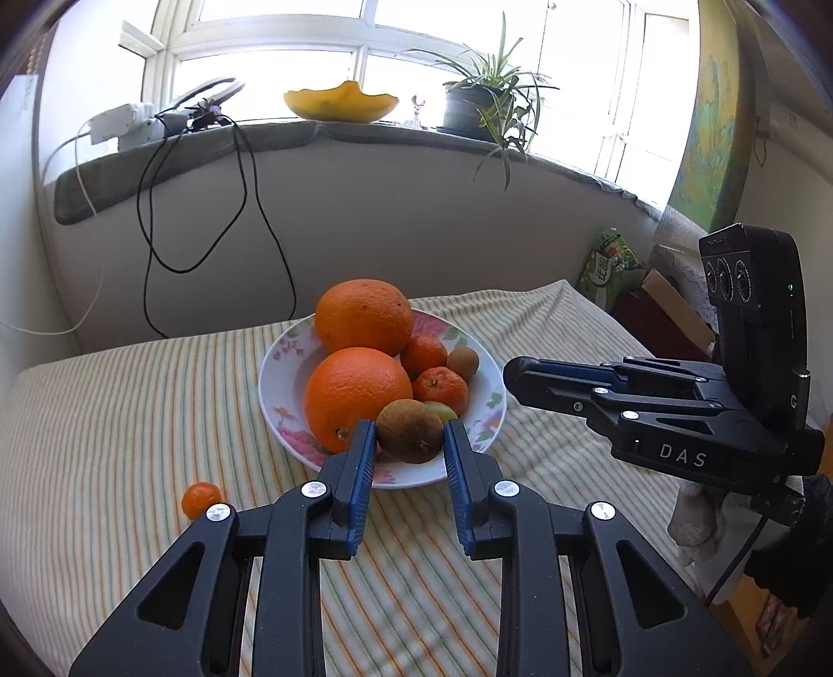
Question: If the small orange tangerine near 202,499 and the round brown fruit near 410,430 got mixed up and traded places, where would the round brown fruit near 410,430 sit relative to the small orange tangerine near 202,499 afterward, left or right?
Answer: Left.

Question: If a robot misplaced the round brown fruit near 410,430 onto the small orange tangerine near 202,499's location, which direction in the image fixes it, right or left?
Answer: Right.

